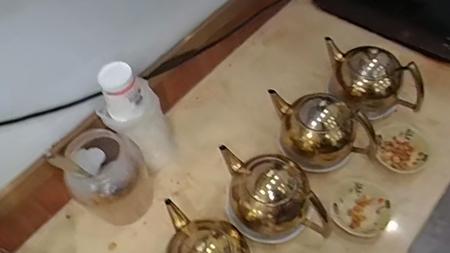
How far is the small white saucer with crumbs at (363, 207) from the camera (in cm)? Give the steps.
Opposite edges: (329, 210), (391, 210)
Real size ≈ 10.6 cm
Size in the image = 391 - 329 = 62 px
Focal length ≈ 410 px
Depth = focal length × real size / size in the image = 410 × 10.6 / 62 = 70.1 cm
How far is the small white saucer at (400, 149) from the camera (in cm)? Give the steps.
Opposite edges: (376, 153), (430, 153)
Real size ≈ 10.0 cm
Size in the image = 430 - 376 = 54 px
Depth = focal length × real size / size in the image = 410 × 10.0 / 54 = 75.9 cm
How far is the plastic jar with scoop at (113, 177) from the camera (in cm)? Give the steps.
Opposite edges: (80, 134), (137, 220)
Real size ≈ 17.7 cm
Size in the image = √((137 - 80)² + (220 - 134)²) = 103 px
Depth = focal length × real size / size in the image = 410 × 17.7 / 103 = 70.5 cm
